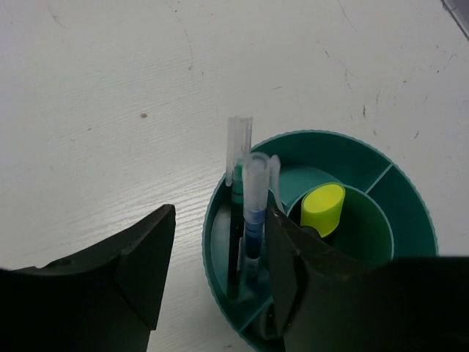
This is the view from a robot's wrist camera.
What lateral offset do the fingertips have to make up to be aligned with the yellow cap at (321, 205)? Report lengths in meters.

Should be 0.05 meters right.

